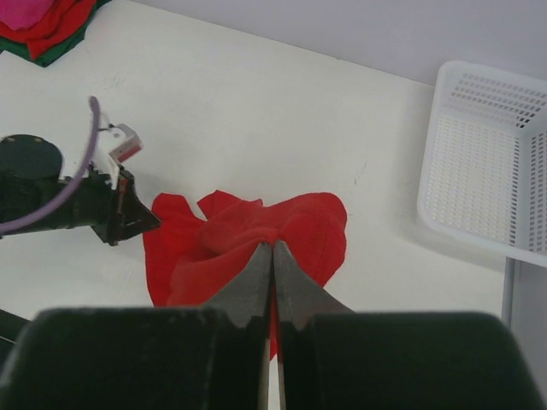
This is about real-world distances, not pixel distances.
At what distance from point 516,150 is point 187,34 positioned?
74.9 cm

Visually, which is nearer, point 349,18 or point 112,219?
point 112,219

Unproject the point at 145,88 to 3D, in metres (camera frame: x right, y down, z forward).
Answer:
(-0.272, -0.256, 0.701)

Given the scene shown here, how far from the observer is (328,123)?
680mm

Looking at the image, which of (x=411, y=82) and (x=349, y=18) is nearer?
(x=349, y=18)

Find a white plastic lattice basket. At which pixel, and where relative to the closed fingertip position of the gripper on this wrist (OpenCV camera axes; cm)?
[487,163], offset (42.1, -10.8, 50.1)

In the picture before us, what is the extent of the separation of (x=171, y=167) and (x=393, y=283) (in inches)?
17.80

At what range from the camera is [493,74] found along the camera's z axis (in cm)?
61.3

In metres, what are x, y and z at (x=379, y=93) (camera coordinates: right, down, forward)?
(0.226, -0.248, 0.711)

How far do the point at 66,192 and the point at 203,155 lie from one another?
31.3 cm

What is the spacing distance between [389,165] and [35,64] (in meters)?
0.779

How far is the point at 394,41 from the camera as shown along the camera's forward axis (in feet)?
2.170

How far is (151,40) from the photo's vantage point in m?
0.751

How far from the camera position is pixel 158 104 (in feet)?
2.251

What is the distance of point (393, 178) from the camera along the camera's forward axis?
63.7 centimetres

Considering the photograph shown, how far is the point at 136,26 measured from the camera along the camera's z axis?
2.512 feet

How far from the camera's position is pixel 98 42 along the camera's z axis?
0.744 meters
